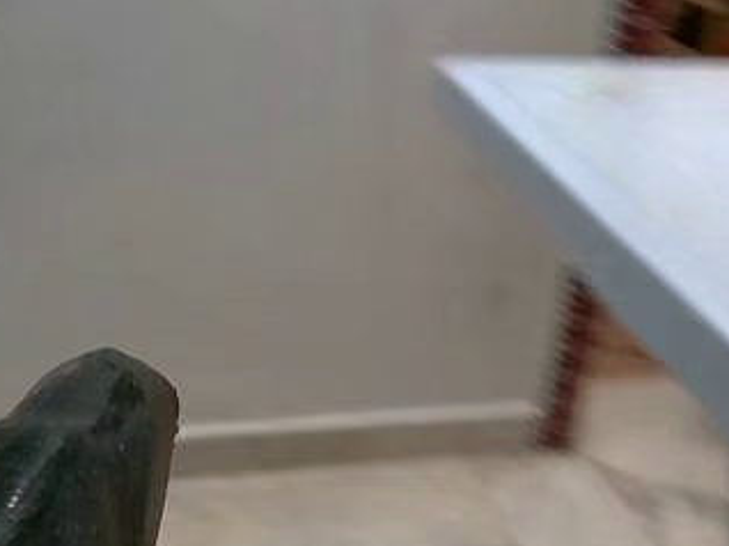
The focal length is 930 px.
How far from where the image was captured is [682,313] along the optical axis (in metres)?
0.45

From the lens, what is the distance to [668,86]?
33.38 inches

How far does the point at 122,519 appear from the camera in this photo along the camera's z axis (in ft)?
0.28

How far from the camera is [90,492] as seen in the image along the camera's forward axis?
0.249 feet

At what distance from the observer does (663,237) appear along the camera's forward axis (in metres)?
0.52

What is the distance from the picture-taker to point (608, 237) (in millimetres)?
527

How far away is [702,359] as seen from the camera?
0.43 metres
